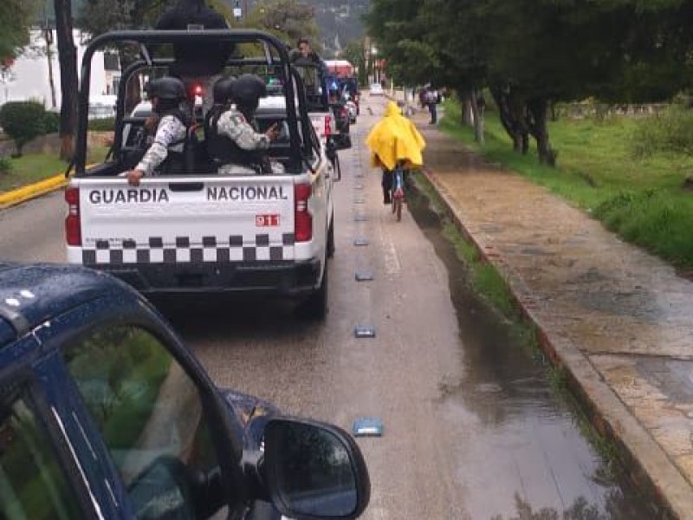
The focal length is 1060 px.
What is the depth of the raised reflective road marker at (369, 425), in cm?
615.6
